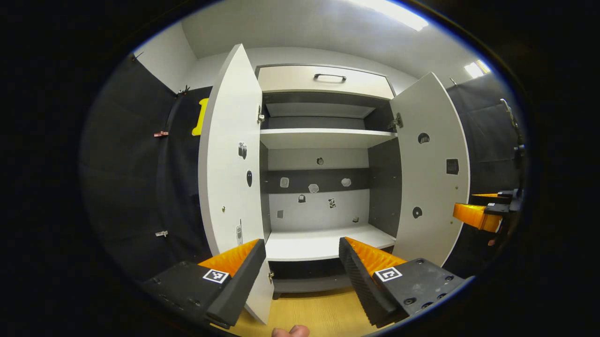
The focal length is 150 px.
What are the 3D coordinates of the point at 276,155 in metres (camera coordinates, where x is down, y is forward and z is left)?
(-0.076, 0.666, 0.103)

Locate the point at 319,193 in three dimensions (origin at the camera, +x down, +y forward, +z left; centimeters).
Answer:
(11.7, 67.2, -9.4)

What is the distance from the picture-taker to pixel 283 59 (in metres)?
0.940

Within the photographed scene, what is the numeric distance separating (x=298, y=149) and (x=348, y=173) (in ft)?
0.866

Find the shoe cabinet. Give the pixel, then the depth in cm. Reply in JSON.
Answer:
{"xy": [323, 178], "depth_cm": 67.7}

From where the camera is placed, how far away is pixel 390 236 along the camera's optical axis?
439 mm

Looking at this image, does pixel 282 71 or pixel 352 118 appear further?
pixel 352 118

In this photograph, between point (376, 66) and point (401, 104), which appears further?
point (376, 66)

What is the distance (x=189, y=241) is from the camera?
60.3 cm

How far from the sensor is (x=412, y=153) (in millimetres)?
341

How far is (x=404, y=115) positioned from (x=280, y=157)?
0.534 metres

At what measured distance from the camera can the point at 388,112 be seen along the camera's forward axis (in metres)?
0.464

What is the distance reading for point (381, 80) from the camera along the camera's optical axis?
0.417 metres

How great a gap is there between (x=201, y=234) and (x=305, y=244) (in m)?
0.578

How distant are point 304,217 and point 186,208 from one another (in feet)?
2.097

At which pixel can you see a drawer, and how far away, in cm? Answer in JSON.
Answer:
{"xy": [323, 79], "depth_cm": 41.0}

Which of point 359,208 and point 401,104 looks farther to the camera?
point 359,208

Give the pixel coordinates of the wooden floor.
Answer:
(309, 309)

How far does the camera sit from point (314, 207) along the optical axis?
667 mm

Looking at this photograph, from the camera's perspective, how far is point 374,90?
415mm
